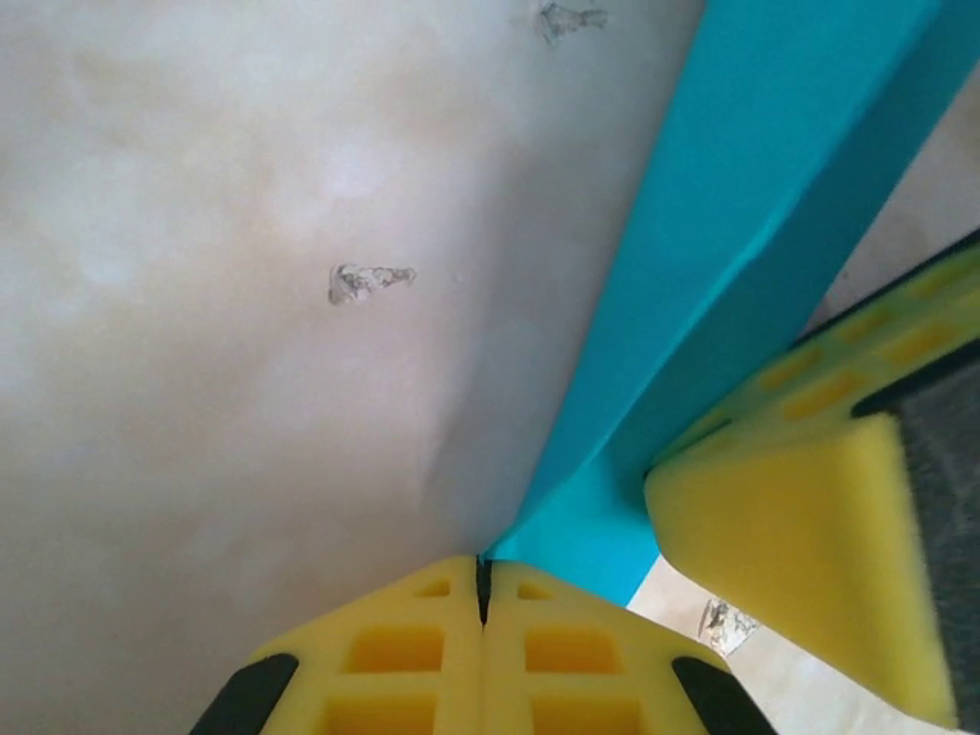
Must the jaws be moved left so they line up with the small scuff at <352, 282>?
Yes.
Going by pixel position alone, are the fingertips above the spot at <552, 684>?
Yes.
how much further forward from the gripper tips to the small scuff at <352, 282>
Estimated 0.6in.
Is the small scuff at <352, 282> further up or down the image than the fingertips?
The small scuff at <352, 282> is further up in the image.
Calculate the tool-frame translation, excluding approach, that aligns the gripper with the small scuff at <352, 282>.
Move the gripper 0.8in to the left and 1.8in up.
